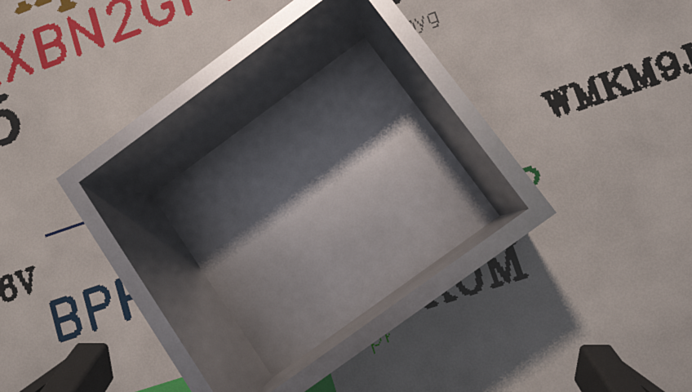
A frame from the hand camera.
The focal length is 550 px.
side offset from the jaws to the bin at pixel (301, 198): 2.0 cm to the left.
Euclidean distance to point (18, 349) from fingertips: 23.0 cm.
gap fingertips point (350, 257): 14.5 cm.
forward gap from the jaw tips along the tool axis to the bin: 15.1 cm.
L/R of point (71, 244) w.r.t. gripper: Left.
